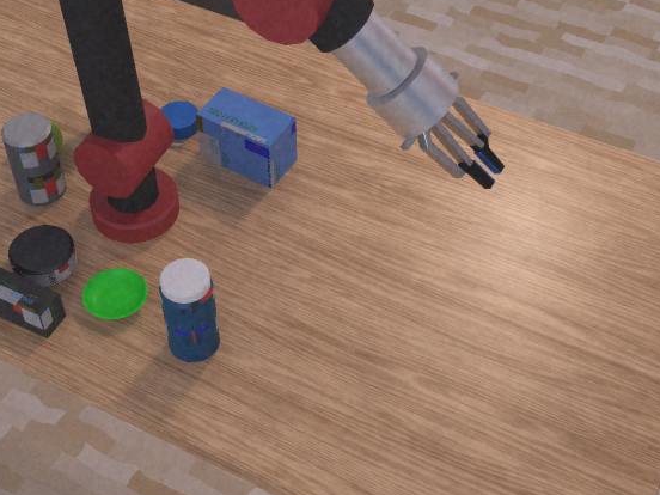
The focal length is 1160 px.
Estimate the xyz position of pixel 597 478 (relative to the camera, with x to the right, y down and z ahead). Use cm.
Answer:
(29.6, 25.7, 130.7)

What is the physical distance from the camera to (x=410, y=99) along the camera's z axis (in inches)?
44.21

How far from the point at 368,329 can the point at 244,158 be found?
311mm

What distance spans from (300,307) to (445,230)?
0.755ft

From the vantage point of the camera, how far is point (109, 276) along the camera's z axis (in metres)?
1.481

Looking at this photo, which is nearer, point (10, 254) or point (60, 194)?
point (10, 254)

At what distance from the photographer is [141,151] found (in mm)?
1437

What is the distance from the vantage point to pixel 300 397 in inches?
54.12

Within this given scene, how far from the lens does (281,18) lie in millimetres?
1069

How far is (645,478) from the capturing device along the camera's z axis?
130.7cm

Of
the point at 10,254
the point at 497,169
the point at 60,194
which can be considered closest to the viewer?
the point at 497,169

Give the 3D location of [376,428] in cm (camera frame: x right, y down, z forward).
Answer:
(5.3, 21.0, 134.7)

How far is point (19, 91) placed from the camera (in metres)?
1.728

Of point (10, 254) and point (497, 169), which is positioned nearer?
point (497, 169)

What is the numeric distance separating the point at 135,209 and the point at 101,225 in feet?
0.172

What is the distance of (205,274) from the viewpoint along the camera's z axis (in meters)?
1.326

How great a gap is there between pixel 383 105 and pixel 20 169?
0.599 meters
